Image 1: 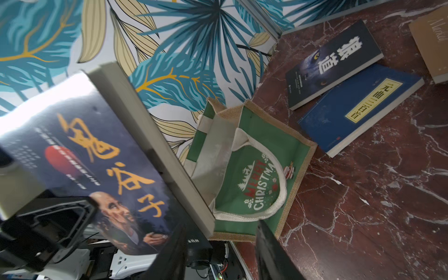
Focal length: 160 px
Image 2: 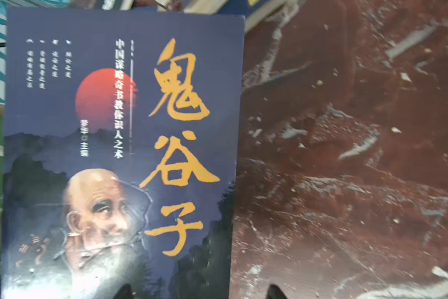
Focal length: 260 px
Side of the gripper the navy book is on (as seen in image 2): left
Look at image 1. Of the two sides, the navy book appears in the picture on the right.
